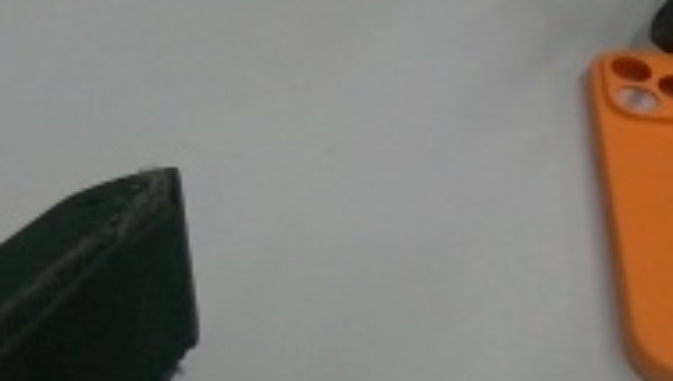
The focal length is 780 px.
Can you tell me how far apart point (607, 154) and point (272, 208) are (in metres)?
0.116

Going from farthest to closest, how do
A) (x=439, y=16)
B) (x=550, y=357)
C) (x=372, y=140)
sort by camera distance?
(x=439, y=16)
(x=372, y=140)
(x=550, y=357)

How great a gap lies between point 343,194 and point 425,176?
3.0 centimetres

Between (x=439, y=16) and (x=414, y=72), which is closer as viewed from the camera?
(x=414, y=72)

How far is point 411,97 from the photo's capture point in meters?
0.302

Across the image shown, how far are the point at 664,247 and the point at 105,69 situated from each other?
0.713 ft

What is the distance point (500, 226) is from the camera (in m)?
0.255

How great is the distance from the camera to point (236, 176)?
10.83 inches

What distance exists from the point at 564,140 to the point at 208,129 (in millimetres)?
131

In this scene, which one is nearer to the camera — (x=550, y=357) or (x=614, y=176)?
(x=550, y=357)

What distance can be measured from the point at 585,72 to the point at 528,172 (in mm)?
70

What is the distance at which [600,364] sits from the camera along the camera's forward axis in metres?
0.218

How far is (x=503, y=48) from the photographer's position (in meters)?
0.326

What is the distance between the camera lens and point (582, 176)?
10.67 inches

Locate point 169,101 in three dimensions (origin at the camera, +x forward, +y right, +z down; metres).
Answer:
(0.303, -0.060, -0.033)

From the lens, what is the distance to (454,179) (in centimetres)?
27.1

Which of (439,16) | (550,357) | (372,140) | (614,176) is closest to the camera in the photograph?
(550,357)

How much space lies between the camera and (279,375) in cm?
22.1

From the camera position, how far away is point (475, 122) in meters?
0.292

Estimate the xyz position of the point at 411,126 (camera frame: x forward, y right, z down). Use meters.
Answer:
(0.291, 0.029, -0.024)

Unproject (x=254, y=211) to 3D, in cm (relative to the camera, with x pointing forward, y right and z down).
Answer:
(26.3, -2.5, 0.7)

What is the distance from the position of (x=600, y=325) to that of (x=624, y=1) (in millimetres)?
192
